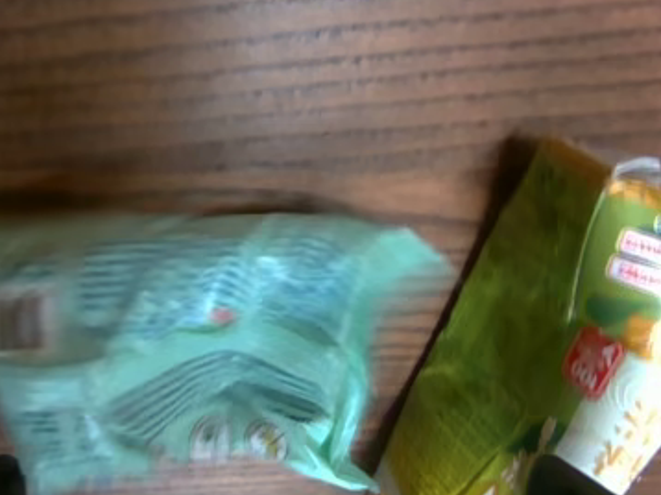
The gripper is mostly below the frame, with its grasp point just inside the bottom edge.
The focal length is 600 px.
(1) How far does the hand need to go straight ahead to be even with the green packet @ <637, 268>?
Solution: 4.2 centimetres or so.
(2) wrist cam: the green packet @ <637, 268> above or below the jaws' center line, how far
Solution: Moving 1.9 centimetres up aligns it.
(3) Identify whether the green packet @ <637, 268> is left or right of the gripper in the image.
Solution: I'd say right.
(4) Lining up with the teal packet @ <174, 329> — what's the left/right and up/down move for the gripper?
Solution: Translate 2.0 centimetres left and 0.1 centimetres up.
